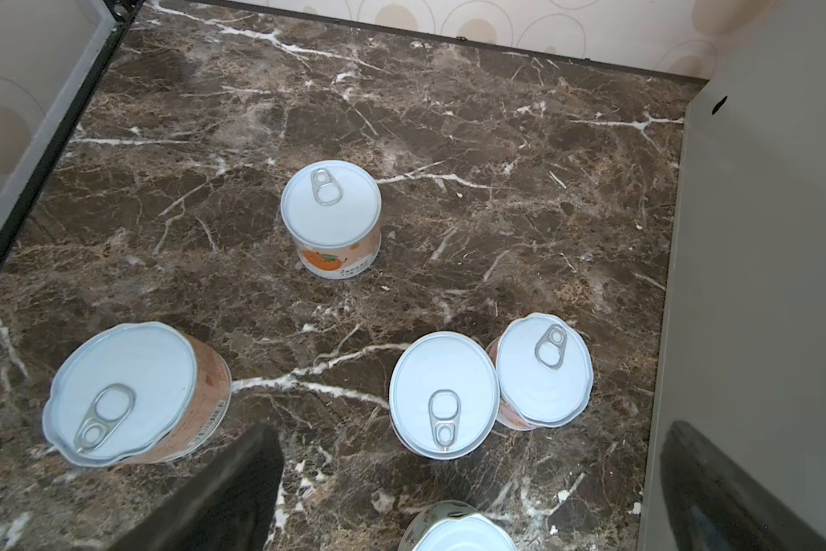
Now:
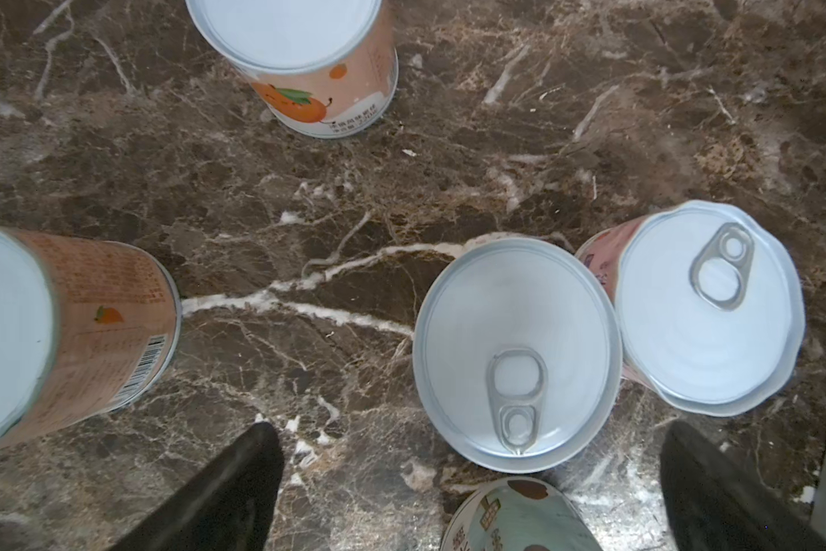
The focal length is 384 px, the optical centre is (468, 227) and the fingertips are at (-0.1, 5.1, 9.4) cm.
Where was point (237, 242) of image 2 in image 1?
[273, 343]
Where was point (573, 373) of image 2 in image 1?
[475, 404]
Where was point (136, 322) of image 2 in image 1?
[216, 388]
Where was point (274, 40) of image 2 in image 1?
[322, 230]
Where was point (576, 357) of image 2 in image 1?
[476, 395]
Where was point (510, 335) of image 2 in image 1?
[440, 383]
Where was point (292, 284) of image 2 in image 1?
[307, 370]
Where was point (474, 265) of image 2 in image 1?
[421, 346]
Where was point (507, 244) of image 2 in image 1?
[439, 335]
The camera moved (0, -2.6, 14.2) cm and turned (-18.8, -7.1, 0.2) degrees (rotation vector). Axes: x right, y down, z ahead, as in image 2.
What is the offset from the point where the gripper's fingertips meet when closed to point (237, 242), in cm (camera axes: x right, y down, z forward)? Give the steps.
Same point in image 1: (273, 343)
Lens distortion: small
With the camera's turn undone = (273, 343) rotated by (18.8, 7.1, -0.2) degrees = (337, 212)
Shift in x = 337 - 237 = 100 px
Pixels from centre = 337 - 468 = -131 px
Depth = (focal length * move right - pixels from centre * move ahead) / shift = (384 * 0 - (-131) * 14.2) / 100 = (0 - (-1860.2)) / 100 = 1860.2 / 100 = 18.6 cm
Right of the camera = (x - centre x) * depth / focal length = (237 - 468) * 18.6 / 384 = -11.2 cm
Down from the camera = (y - centre y) * depth / focal length = (242 - 227) * 18.6 / 384 = 0.7 cm
From the fingertips = (right, down, depth) - fingertips = (-11.2, 0.7, 18.6) - (-0.1, 5.1, 9.4) = (-11.1, -4.4, 9.2) cm
Between the fingers? no
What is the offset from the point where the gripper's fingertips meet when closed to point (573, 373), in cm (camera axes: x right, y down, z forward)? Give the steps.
Same point in image 1: (475, 404)
Lens distortion: small, but non-square pixels can throw off triangulation
Depth by eye: about 13.7 cm
Right of the camera: about 3.8 cm
Down from the camera: about 4.8 cm
From the fingertips = (right, down, depth) - fingertips = (3.8, 4.8, 13.7) - (-0.1, 5.1, 9.4) = (3.9, -0.3, 4.3) cm
Between the fingers? no
